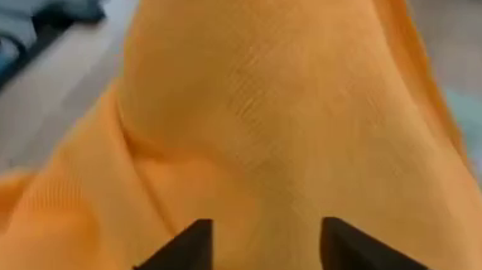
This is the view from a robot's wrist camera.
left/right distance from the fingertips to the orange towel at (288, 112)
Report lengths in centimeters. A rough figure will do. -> right 1
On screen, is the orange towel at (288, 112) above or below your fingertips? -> above
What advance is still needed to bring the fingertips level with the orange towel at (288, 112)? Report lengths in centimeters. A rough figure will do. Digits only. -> 4
